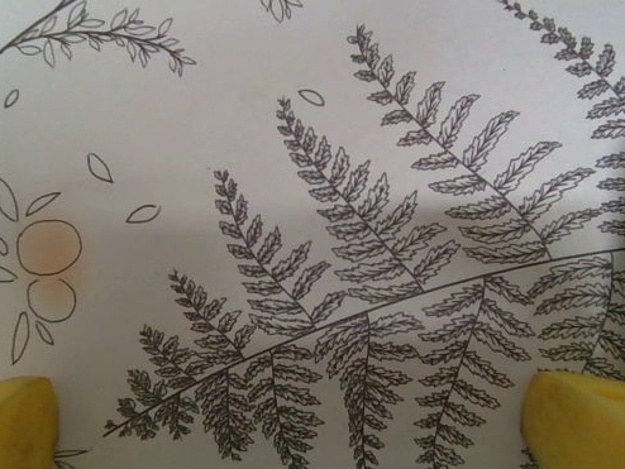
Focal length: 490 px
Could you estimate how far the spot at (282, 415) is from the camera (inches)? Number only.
3.7
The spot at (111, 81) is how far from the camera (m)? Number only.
0.092
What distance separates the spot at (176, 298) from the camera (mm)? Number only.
94
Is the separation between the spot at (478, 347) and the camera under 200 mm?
Yes
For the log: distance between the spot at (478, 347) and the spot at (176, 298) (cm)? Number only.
5.8
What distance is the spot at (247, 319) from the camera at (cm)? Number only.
9.4
